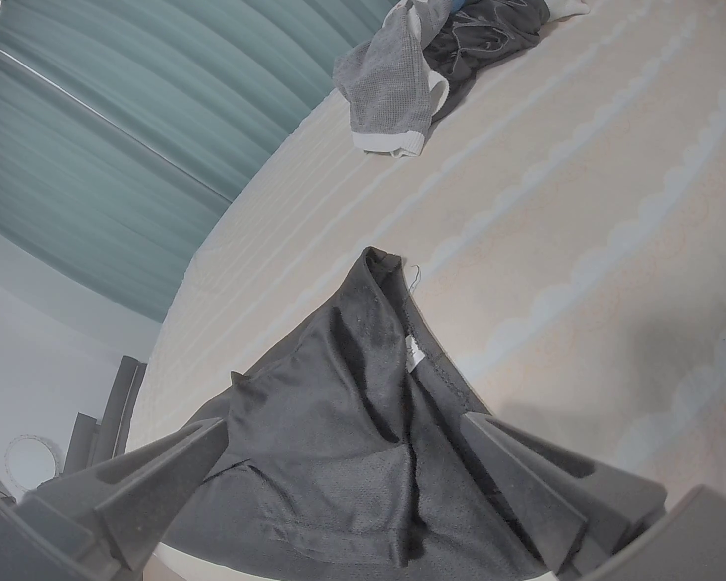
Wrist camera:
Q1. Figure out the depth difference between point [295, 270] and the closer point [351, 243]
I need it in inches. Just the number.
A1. 2.3

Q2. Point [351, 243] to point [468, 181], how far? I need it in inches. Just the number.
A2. 5.0

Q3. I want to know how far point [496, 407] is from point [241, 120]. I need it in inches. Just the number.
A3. 66.5

